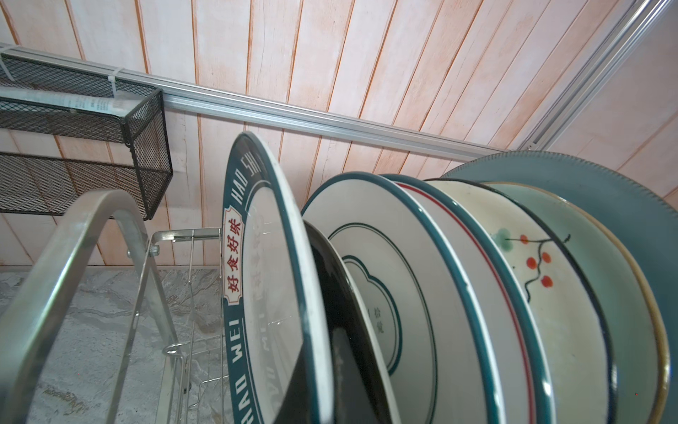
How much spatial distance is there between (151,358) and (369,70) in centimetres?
60.5

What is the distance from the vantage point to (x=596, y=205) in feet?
0.573

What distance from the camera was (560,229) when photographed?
0.178 m

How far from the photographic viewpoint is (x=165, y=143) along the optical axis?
340 mm

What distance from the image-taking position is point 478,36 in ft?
1.400

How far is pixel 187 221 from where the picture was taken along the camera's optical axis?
0.494 meters

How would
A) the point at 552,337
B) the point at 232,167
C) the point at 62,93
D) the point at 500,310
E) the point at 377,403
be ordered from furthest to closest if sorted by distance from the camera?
the point at 62,93 → the point at 232,167 → the point at 552,337 → the point at 500,310 → the point at 377,403

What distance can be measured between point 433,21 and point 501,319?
0.449m

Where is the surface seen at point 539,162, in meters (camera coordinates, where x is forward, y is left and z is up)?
(0.201, -0.159, 0.037)

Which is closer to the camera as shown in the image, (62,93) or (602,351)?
(602,351)

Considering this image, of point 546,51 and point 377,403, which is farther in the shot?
point 546,51

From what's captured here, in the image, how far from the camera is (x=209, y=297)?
50.5 cm

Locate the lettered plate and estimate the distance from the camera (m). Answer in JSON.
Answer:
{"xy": [235, 256], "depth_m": 0.207}

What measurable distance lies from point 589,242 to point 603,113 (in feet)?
1.718

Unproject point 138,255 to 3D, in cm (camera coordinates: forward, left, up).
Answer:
(18.3, 16.3, -3.3)

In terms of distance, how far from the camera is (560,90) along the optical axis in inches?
20.74

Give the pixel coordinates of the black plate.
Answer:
[331,280]

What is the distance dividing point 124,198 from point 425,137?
0.489 meters

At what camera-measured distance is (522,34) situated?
441 mm
